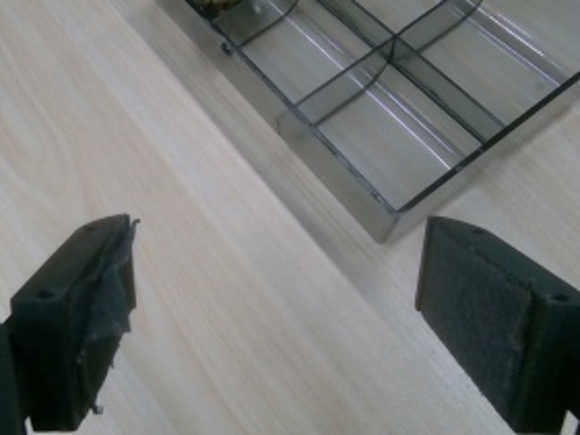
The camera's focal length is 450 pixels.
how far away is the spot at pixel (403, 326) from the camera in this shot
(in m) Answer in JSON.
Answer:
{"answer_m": 0.172}
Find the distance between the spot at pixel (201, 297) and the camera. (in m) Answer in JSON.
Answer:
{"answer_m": 0.177}
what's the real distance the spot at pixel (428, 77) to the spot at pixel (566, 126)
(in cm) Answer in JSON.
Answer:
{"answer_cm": 5.8}
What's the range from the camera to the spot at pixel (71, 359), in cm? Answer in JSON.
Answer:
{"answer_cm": 6.5}
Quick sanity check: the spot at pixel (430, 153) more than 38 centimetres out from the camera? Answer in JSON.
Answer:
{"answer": false}
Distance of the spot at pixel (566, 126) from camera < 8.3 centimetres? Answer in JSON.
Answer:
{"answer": false}
